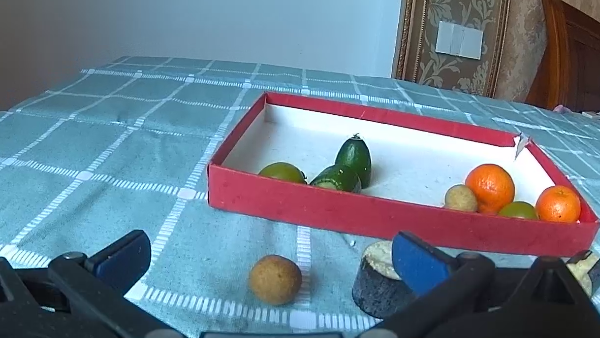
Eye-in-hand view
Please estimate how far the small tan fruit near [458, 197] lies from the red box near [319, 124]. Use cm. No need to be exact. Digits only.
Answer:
19
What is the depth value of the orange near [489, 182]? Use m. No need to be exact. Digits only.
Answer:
0.25
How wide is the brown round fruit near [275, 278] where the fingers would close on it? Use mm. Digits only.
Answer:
26
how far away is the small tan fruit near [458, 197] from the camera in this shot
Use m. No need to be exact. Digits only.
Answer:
0.25
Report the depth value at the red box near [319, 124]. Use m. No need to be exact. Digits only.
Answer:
0.40
